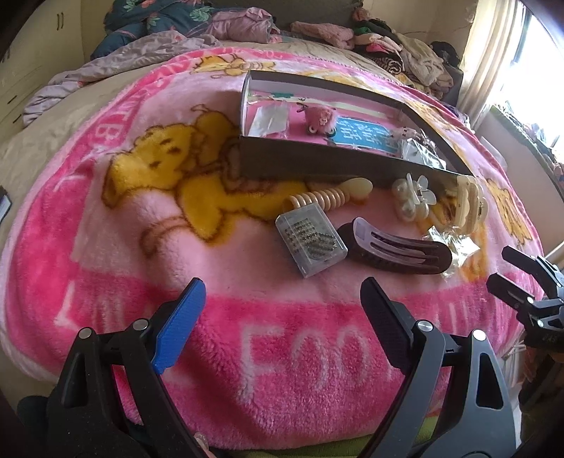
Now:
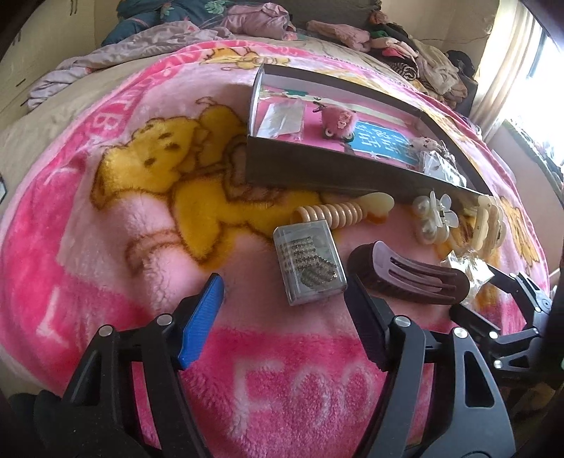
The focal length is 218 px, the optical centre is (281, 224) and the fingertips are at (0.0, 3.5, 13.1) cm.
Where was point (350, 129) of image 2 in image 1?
[332, 125]
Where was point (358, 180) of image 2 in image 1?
[341, 169]
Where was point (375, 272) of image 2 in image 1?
[358, 244]
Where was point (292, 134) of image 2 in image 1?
[279, 133]
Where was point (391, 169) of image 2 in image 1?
[371, 157]
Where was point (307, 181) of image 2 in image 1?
[295, 172]
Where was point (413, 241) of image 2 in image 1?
[395, 219]
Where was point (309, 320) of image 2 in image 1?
[306, 288]
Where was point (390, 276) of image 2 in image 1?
[372, 248]
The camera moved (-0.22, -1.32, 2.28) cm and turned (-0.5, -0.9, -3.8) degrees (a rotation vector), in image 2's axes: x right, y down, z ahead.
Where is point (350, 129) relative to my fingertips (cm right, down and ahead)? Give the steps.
Match in image 1: (332, 125)
Lens distortion: too large to triangulate
Estimated depth: about 19.9 cm
Right of the camera: about 7.1 cm
Down from the camera: about -9.7 cm
Offset = (right, down, depth) - fingertips = (7.1, -9.7, 19.9) - (0.0, 3.5, 13.1) = (7.1, -13.2, 6.8) cm
Would closing now pinch that exact spot? no
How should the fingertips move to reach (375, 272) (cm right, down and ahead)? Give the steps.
Match in image 1: (358, 244)
Lens distortion: too large to triangulate
Estimated depth: about 12.0 cm
Right of the camera: about 5.7 cm
Down from the camera: about 2.9 cm
Offset = (right, down, depth) - fingertips = (5.7, 2.9, 12.0) - (0.0, 3.5, 13.1) = (5.7, -0.6, -1.1) cm
Would closing now pinch that exact spot? no
